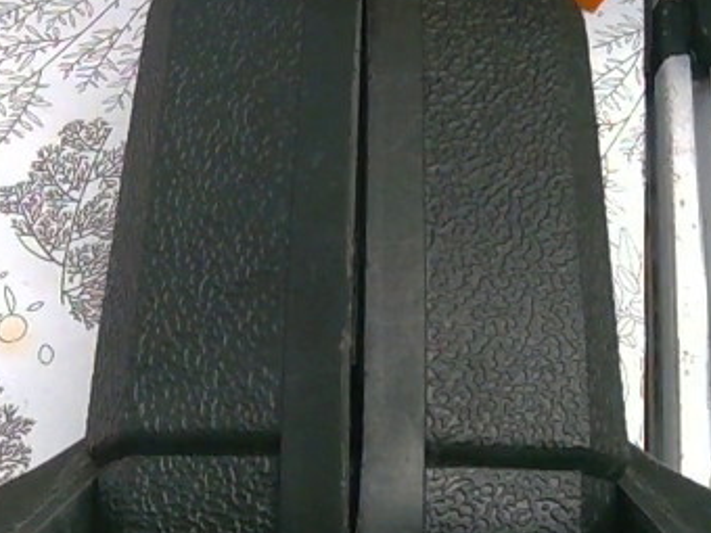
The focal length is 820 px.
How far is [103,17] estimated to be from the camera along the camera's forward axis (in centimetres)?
30.2

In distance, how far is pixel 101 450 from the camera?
0.308 feet

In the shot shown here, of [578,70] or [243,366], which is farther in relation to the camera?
[578,70]

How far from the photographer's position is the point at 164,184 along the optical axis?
4.10 inches

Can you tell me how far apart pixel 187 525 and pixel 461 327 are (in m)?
0.038

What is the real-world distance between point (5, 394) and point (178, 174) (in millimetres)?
162

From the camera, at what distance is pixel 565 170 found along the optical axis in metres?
0.106

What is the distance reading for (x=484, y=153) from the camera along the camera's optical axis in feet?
0.344

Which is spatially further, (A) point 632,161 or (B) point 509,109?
(A) point 632,161

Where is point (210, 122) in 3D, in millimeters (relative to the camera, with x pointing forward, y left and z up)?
(107, 19, 19)

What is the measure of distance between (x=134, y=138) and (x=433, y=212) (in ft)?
0.137

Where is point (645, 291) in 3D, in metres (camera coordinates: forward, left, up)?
(0.280, -0.101, -0.009)

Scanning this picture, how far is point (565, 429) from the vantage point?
9.2 cm

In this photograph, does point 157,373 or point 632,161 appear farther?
point 632,161

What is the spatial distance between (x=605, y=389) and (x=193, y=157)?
0.059 m

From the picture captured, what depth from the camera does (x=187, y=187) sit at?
10.3cm

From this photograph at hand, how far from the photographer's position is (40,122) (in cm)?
27.9

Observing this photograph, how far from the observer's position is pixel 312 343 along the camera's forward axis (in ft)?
0.305

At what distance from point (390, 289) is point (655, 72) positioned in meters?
0.269

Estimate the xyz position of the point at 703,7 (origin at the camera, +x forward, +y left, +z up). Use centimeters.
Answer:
(32.1, -13.7, 10.2)

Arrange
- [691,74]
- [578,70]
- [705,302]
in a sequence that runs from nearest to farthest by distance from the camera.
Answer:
1. [578,70]
2. [705,302]
3. [691,74]

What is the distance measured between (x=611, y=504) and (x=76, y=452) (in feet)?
0.235

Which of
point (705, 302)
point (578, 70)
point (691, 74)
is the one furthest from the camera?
point (691, 74)
